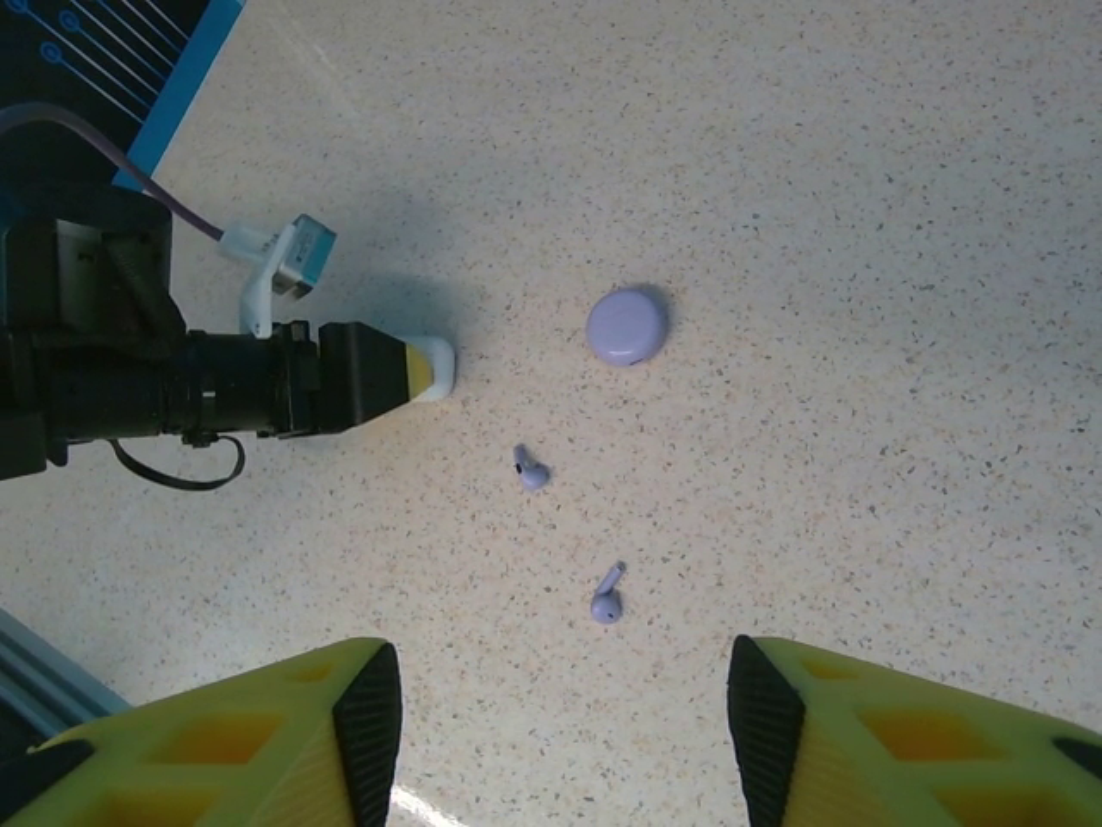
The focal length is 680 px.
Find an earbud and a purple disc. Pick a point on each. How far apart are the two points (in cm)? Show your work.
Earbud: pixel (606, 607), depth ≈ 36.9 cm
Purple disc: pixel (625, 328), depth ≈ 40.7 cm
Difference across the image ≈ 15.8 cm
Depth difference = 40.7 - 36.9 = 3.8 cm
Total distance = √(difference across the image² + depth difference²) = √(15.8² + 3.8²) = 16.3 cm
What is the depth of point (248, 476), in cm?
50.3
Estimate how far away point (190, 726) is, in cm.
6.8
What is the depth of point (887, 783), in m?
0.055
